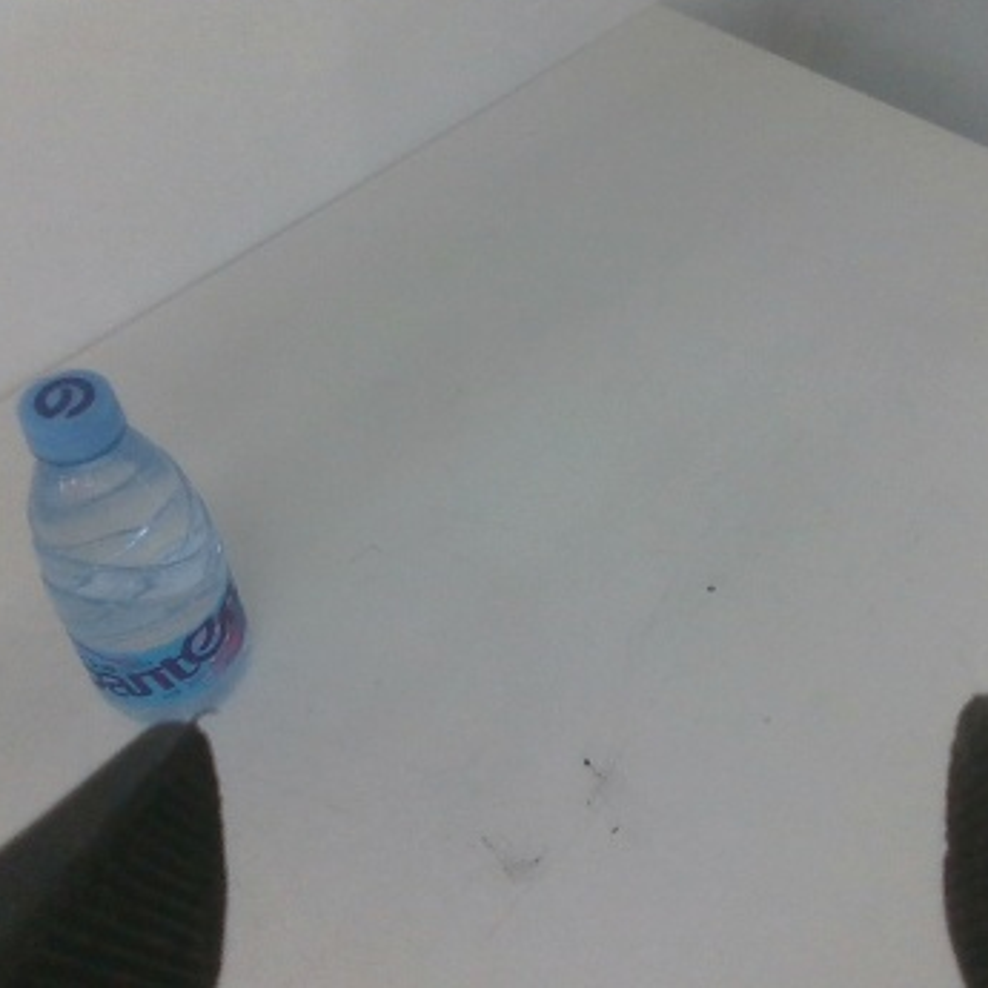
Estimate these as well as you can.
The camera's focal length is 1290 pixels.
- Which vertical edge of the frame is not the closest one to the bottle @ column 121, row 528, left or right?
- Right
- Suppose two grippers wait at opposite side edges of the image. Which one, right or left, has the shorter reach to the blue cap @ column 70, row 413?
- Left
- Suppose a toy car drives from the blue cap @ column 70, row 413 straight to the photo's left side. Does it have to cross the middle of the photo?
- No
